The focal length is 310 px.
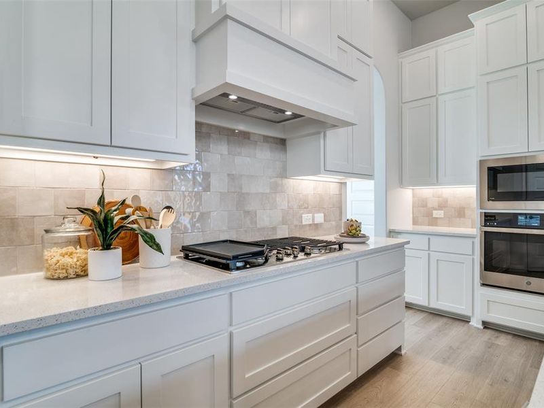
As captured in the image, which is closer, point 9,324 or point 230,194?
point 9,324

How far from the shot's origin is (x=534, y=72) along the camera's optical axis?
2693mm

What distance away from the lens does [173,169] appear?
1.85 meters

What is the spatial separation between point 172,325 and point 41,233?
777mm

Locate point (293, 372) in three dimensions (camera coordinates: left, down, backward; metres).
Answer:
(-0.11, 0.88, -1.61)

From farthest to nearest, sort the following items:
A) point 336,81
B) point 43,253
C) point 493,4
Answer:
point 493,4
point 336,81
point 43,253

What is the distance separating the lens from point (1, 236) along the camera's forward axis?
1.35 metres

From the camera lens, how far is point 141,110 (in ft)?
4.64

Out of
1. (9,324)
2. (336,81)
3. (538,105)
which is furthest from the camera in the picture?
(538,105)

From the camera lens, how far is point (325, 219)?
9.23ft

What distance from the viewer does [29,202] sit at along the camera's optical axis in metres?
1.41

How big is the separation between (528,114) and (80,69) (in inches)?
134

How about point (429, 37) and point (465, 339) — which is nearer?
point (465, 339)

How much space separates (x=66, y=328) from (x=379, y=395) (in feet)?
6.25

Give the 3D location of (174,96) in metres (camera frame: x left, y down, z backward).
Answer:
(0.47, -0.52, -1.52)

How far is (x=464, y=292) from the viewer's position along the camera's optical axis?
307 cm

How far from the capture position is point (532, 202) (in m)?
2.68

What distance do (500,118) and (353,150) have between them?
158 cm

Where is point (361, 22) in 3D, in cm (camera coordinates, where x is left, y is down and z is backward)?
(-74, -148, -251)

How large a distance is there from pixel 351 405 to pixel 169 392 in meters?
1.28

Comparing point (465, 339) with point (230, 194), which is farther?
point (465, 339)

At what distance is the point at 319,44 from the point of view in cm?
202

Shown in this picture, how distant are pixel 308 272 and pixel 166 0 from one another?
1.52m
